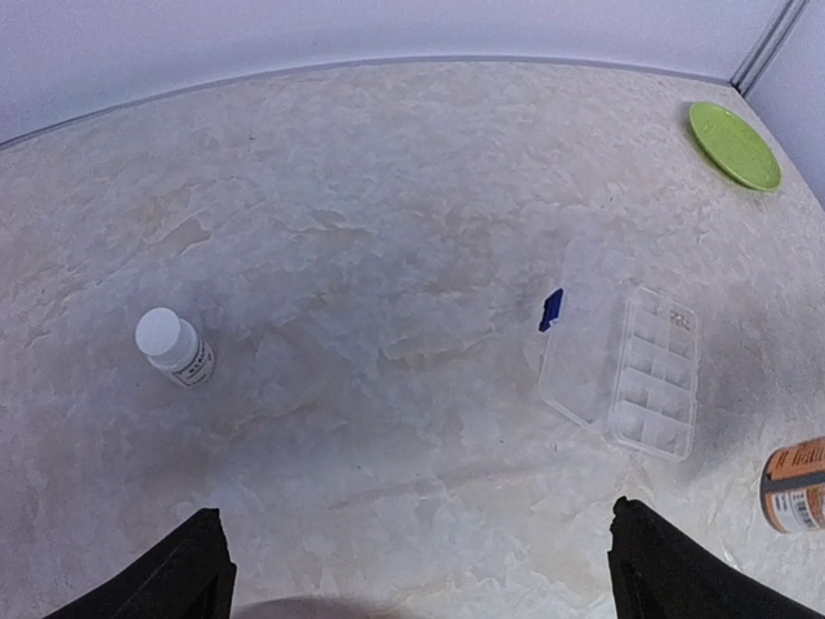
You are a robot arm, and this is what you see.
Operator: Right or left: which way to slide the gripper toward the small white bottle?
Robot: Left
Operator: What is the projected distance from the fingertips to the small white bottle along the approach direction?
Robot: About 12.9 centimetres
